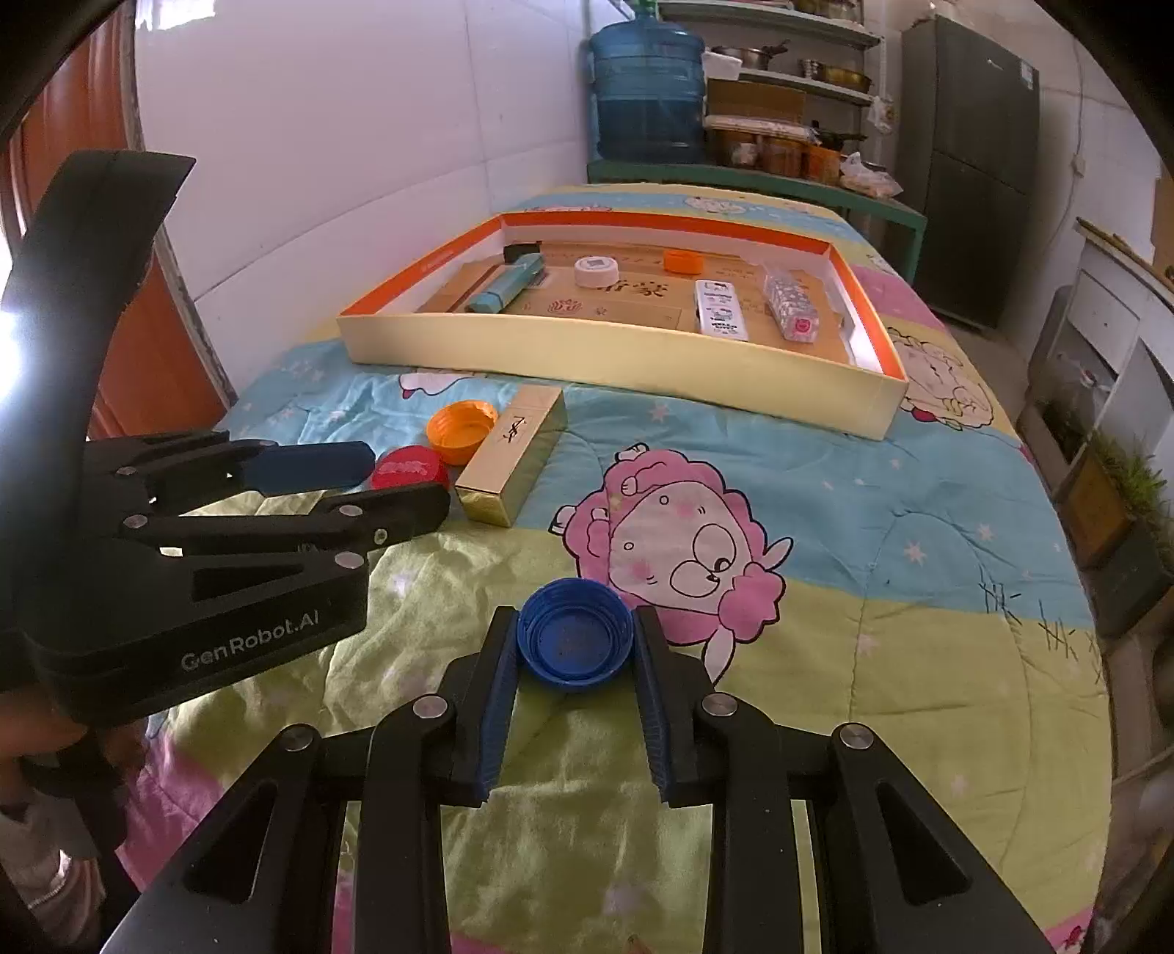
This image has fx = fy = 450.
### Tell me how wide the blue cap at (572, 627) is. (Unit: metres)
roughly 0.030m

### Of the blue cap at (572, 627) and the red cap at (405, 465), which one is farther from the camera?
My answer is the red cap.

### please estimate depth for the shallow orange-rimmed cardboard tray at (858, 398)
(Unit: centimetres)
I'd say 16.3cm.

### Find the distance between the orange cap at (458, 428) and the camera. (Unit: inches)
Roughly 7.2in from the viewpoint.

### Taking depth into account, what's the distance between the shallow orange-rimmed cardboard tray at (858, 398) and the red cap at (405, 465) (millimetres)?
Approximately 186mm.

